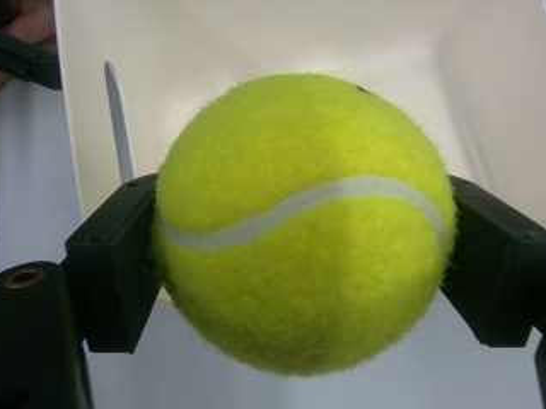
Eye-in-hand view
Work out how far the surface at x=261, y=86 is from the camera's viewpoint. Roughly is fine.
Approximately 8 centimeters.
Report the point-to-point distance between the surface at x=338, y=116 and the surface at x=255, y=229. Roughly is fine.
Around 3 centimeters.
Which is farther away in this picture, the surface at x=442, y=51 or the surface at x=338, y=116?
My answer is the surface at x=442, y=51.
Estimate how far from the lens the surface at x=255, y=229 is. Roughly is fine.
I'd say 7 centimeters.
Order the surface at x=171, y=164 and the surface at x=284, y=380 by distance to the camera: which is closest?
It's the surface at x=171, y=164.
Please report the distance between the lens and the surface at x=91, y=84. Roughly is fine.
I'd say 16 centimeters.
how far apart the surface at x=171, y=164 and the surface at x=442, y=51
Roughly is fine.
Somewhere around 29 centimeters.
